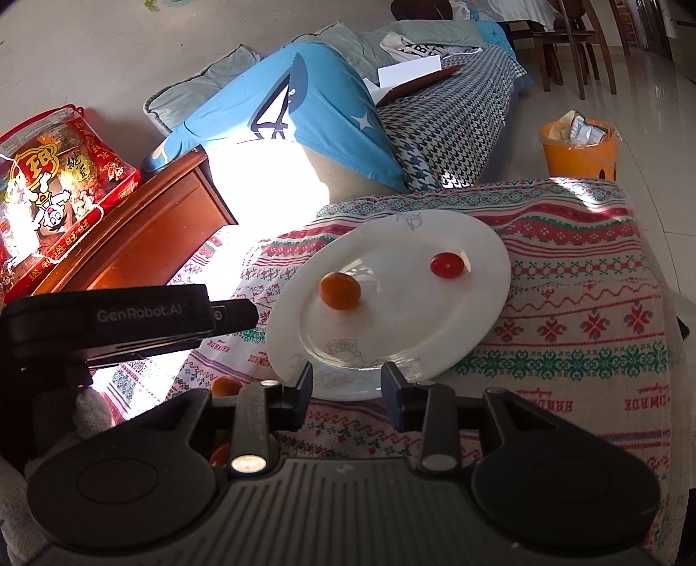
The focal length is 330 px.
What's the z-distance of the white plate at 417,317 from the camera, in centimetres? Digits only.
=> 22.3
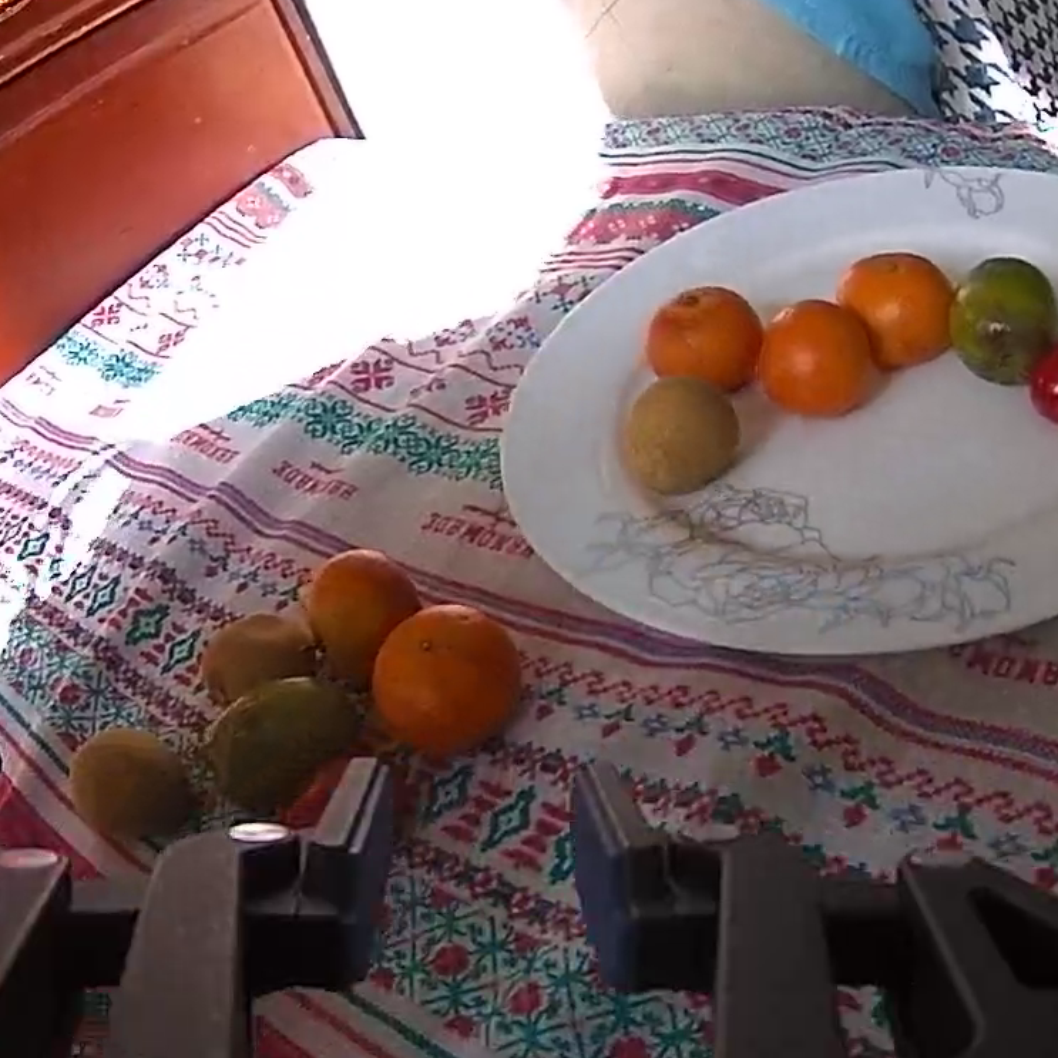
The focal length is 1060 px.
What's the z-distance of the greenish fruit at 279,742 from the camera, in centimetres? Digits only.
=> 22.7
